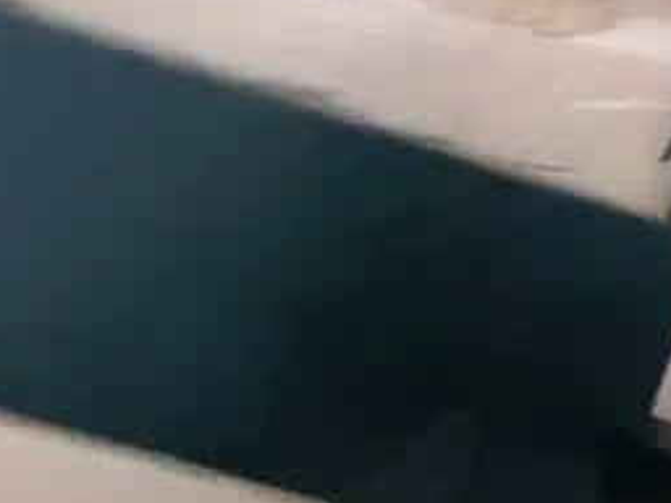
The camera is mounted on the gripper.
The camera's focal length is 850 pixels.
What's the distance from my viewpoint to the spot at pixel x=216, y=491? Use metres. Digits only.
0.168
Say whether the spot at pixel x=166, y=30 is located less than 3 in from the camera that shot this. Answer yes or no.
No.
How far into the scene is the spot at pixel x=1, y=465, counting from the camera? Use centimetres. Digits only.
17.0
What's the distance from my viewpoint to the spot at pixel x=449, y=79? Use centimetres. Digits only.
15.4
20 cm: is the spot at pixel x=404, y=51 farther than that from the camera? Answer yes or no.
No.
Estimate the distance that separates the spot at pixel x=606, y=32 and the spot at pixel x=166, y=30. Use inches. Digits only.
3.1
